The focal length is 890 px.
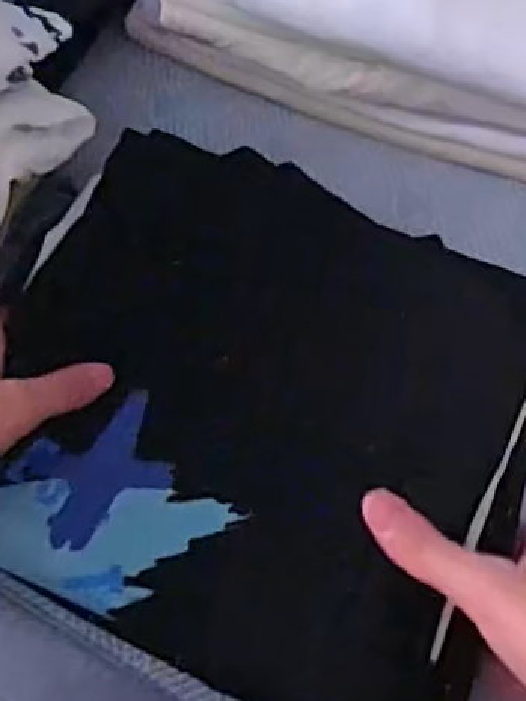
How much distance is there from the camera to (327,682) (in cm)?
39.4

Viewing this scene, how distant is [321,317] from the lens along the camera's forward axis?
0.41m

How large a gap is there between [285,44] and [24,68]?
0.14m

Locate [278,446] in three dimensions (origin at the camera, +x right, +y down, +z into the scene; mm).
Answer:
(7, 42, 400)

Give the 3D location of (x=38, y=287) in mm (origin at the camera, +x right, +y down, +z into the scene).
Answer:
(-104, -30, 416)

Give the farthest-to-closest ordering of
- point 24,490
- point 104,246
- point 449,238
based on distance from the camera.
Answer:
point 449,238, point 104,246, point 24,490

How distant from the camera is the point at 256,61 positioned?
490 mm

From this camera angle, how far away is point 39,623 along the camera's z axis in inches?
15.31

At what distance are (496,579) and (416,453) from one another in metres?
0.10

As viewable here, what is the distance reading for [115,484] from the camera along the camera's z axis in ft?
1.29

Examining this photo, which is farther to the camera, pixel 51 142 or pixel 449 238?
pixel 449 238

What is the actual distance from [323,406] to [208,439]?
5.3cm

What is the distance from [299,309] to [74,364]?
4.11 inches

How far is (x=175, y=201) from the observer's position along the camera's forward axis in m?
0.43

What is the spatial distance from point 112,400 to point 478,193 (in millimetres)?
244

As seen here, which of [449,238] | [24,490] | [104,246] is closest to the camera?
[24,490]

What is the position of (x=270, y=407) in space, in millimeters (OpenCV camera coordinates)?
(3, 25, 404)

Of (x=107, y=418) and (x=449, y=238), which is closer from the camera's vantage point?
(x=107, y=418)

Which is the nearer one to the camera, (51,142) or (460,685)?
(460,685)

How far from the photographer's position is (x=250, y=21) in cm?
47.1

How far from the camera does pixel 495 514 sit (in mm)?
401

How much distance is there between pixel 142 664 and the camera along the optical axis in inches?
15.79

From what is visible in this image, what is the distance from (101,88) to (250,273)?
0.18m
